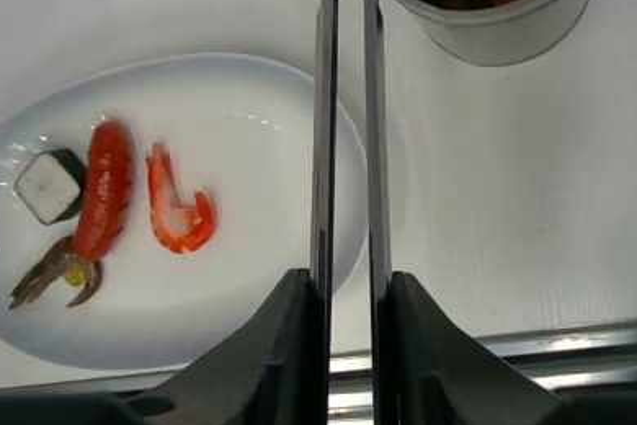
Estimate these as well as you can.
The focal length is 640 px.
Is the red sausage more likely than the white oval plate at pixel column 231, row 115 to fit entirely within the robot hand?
yes
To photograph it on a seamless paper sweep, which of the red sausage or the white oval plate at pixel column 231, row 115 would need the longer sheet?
the white oval plate
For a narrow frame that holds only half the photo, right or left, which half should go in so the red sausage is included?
left
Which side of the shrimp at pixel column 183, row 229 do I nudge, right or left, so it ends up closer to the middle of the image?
left
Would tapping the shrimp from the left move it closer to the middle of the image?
yes
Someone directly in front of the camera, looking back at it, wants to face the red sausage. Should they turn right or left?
right
